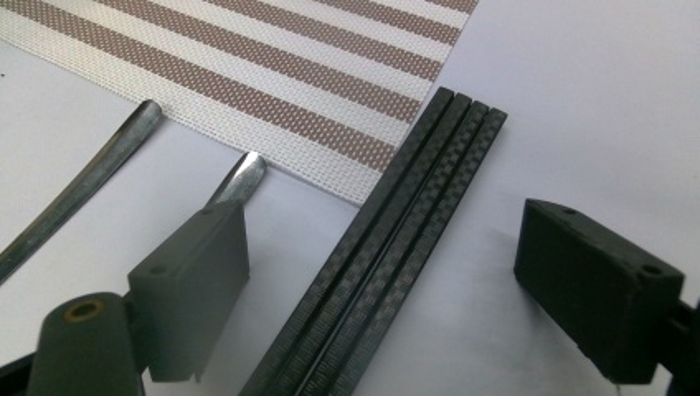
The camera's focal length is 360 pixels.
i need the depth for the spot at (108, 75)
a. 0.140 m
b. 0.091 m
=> a. 0.140 m
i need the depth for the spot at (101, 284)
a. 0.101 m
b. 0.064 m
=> a. 0.101 m
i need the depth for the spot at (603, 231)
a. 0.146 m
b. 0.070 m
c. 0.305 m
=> b. 0.070 m
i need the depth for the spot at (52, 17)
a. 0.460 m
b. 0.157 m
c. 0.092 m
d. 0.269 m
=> b. 0.157 m
